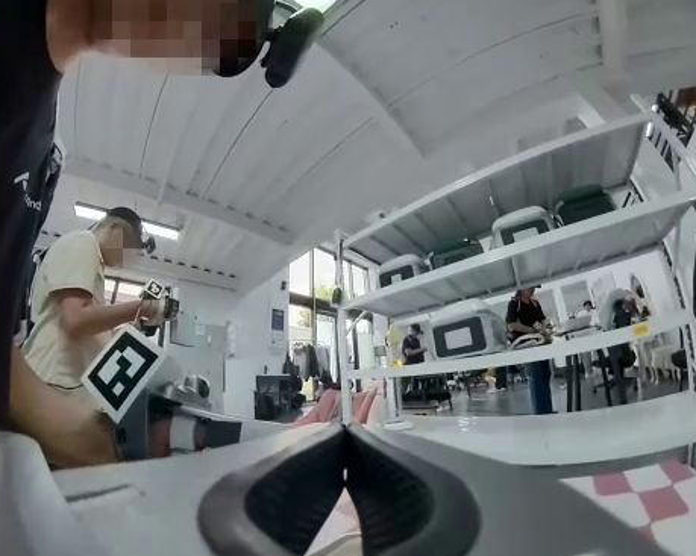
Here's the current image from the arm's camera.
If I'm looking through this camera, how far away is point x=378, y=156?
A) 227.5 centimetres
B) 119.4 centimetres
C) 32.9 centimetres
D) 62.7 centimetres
A)
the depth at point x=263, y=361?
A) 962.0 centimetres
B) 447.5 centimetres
B)
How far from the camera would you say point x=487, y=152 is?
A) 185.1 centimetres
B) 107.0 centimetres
A)
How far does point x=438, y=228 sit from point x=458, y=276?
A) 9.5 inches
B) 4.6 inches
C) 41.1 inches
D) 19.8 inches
D)
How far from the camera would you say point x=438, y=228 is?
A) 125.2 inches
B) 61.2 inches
B)
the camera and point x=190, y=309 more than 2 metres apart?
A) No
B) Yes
B)
